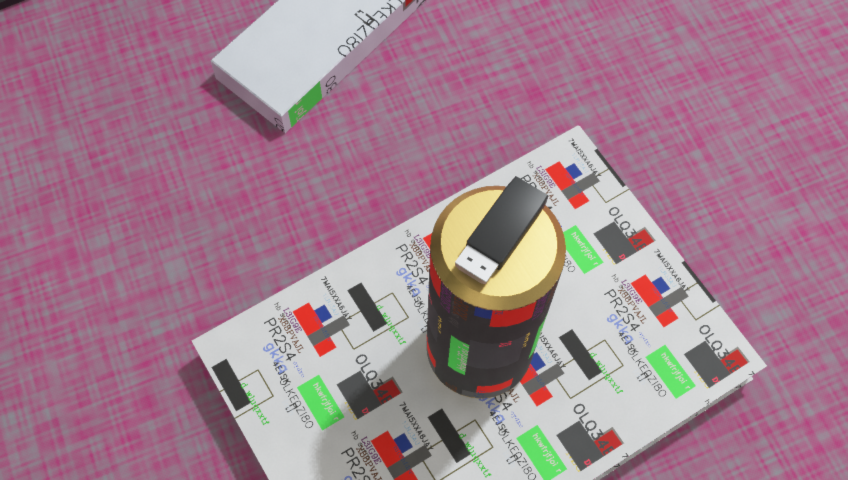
### Report the depth difference of the surface at <607, 290> with respect to the plug seen at <501, 230>. A rough figure will do. Spell it out.
fourteen centimetres

### In terms of distance from the camera, does the can seen at <492, 313> exceed the book seen at <581, 390>? (yes/no)
no

### Report the point-to-point distance between the surface at <631, 399> and the surface at <607, 290>. A rough figure will do. Spell it out.
six centimetres

### please estimate depth for the surface at <231, 456>
A rough figure will do. Spell it out.
fifty-three centimetres

### Distance of the surface at <572, 407> from the lens? A rough figure will do. Spell it out.
fifty-two centimetres

### What's the camera depth reading for the surface at <762, 227>? A rough figure will do. Spell it out.
fifty-eight centimetres

